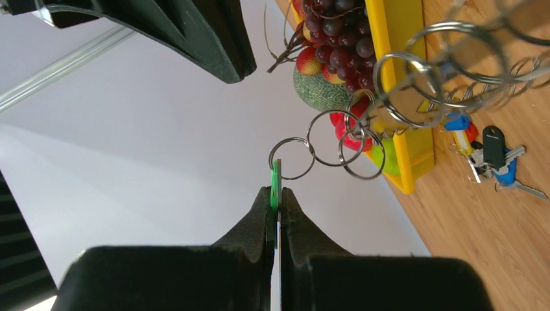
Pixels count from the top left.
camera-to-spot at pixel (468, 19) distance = 9.5in
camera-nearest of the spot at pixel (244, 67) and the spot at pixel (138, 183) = The spot at pixel (244, 67)
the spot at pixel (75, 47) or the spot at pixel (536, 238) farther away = The spot at pixel (75, 47)
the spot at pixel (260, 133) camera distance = 30.2in
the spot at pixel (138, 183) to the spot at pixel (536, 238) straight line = 32.4in
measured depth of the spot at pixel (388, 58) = 10.8in
